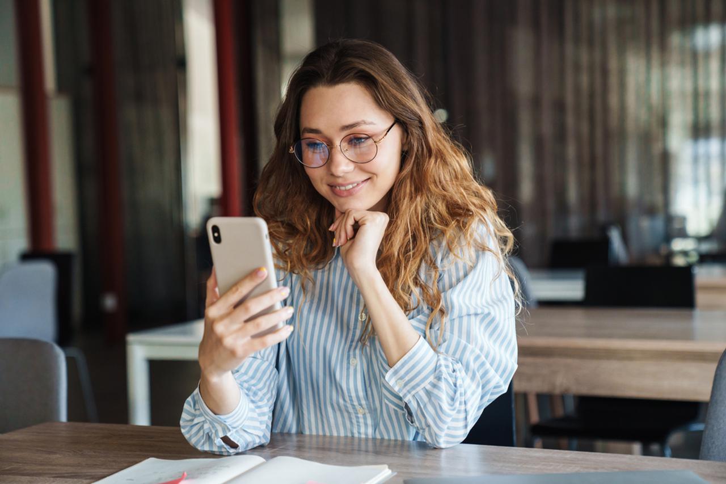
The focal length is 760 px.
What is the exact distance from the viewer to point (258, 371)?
55.2 inches

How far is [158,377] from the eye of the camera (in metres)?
5.20

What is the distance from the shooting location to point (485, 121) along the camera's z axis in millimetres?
6730

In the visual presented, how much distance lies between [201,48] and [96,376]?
337 centimetres

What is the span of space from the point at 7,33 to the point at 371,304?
694 centimetres

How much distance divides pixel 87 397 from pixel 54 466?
10.0 ft

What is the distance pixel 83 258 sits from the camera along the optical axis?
7691 mm

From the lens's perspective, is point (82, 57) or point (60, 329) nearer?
point (60, 329)

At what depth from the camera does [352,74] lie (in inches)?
57.2

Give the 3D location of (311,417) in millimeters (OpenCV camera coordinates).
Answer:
(-99, 334, 1442)

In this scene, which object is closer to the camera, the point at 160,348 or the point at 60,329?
the point at 160,348

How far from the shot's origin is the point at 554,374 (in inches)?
86.1

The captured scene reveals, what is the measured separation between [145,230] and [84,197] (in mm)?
842

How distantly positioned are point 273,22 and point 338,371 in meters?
6.46

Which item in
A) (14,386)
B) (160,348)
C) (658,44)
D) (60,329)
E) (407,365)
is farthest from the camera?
(658,44)

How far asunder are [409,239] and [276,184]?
36 cm

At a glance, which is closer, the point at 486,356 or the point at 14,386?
the point at 486,356

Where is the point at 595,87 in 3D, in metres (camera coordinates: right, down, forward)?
(1.97, -1.31, 6.43)

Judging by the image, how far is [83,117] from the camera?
748cm

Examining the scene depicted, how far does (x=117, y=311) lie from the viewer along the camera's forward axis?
270 inches

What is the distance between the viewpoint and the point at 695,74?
20.3 feet

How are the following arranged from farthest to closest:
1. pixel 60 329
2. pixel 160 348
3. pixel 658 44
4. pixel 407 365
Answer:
pixel 658 44 → pixel 60 329 → pixel 160 348 → pixel 407 365

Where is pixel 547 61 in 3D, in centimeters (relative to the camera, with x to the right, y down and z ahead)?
(159, -156, 657)
